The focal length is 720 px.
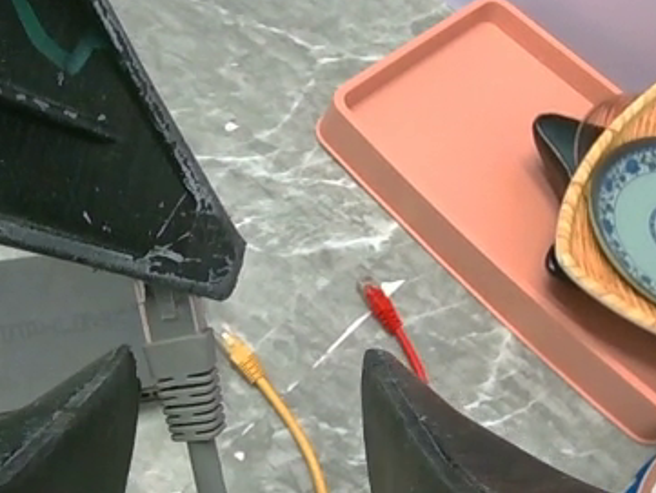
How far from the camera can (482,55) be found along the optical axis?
638mm

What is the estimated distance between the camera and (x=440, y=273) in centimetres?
52.7

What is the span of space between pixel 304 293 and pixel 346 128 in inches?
5.26

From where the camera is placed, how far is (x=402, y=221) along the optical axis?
0.54 m

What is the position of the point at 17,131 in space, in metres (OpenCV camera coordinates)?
(-0.053, -0.020, 0.119)

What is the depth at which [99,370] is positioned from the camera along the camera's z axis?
4.93 inches

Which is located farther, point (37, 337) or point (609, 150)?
point (609, 150)

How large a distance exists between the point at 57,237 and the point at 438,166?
1.519ft

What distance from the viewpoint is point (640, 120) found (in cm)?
53.8

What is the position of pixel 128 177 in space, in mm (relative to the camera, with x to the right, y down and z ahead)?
(-37, -13, 129)

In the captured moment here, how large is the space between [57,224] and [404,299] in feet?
1.31

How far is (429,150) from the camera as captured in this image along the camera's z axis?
1.868 feet

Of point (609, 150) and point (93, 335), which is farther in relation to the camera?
point (609, 150)

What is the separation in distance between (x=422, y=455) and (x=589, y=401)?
446 mm

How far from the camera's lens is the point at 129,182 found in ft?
0.42

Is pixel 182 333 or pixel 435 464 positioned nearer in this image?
pixel 435 464

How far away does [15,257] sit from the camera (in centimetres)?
45.4
